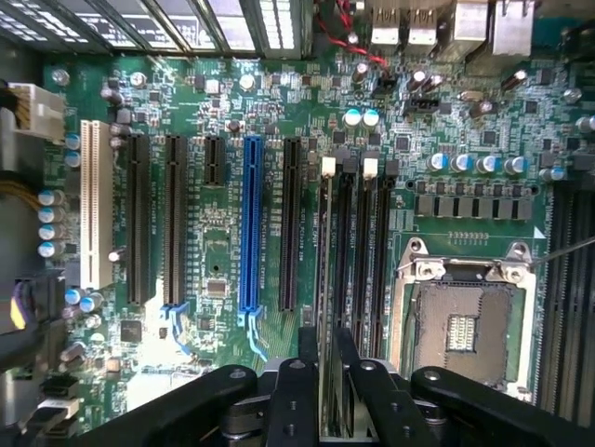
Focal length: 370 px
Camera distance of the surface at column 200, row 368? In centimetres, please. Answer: 20.2 cm
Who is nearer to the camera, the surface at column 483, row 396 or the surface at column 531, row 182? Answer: The surface at column 483, row 396
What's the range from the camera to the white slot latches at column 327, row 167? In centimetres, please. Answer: 17.5 cm
